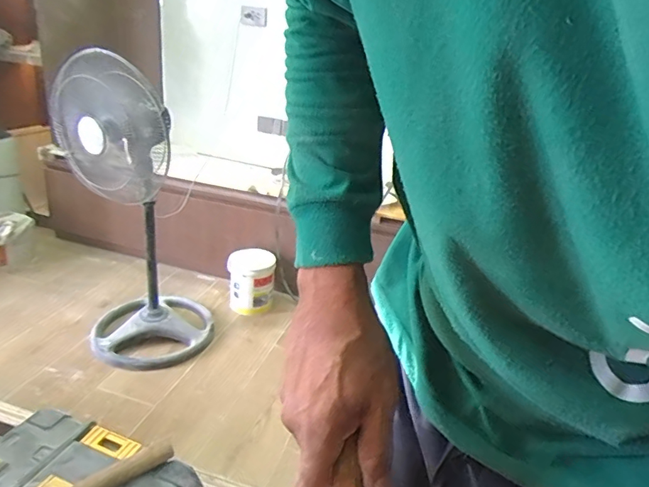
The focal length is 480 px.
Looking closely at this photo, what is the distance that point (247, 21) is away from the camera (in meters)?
2.182

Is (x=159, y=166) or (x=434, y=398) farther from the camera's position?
(x=159, y=166)

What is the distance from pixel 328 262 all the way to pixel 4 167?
240.9 cm

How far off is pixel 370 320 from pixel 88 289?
1.921 metres

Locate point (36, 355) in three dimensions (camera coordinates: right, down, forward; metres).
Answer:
(-0.946, 0.366, 1.610)

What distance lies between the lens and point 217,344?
5.739ft

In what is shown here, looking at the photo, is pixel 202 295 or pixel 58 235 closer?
pixel 202 295

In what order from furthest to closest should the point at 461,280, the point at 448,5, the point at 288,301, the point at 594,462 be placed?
the point at 288,301, the point at 594,462, the point at 461,280, the point at 448,5

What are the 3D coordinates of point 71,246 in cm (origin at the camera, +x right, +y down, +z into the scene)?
(-121.4, 1.0, 232.1)

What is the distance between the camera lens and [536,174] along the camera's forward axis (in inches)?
7.52

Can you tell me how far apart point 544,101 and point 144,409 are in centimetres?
152.9

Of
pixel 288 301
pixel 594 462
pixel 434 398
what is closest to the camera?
pixel 594 462

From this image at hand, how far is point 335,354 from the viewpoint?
0.336 meters

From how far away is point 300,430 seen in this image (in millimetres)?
333

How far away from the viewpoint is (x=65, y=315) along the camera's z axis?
182.1 cm

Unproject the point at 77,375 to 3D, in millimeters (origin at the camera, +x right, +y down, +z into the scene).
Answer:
(-790, 421, 1569)

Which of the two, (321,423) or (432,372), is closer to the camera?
(321,423)

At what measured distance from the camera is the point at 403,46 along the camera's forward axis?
0.204m

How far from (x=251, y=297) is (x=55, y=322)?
2.324 feet

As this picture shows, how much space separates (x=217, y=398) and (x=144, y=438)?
0.234m

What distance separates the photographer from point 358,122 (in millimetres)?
364

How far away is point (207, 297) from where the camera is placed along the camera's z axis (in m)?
2.144

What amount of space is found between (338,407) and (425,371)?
5.78 inches
